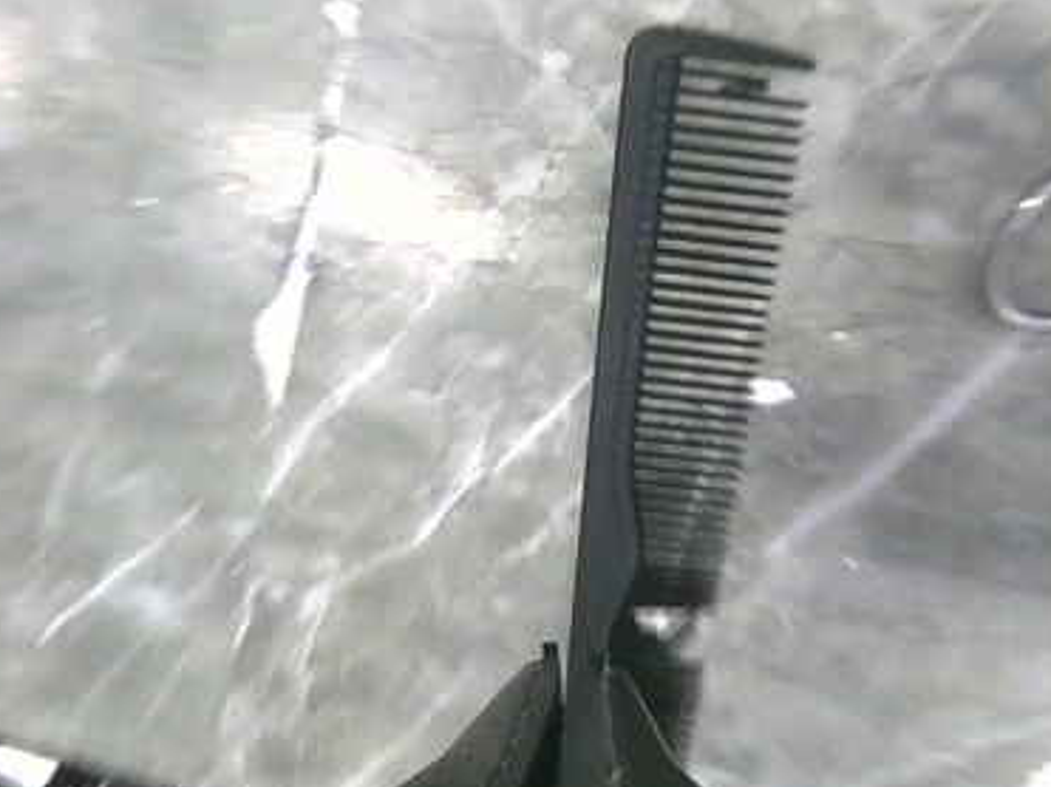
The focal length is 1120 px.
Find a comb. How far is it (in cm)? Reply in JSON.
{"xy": [706, 145], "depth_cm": 17.8}
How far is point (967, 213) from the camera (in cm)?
18.1
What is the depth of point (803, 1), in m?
0.168
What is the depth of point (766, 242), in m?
0.185
